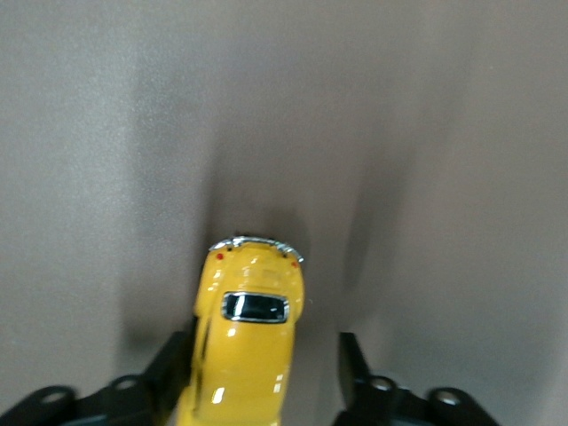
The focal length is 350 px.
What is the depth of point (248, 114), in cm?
13.6
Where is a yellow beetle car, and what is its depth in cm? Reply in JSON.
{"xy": [249, 302], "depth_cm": 12.9}
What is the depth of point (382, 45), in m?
0.139
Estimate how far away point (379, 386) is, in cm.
11.0
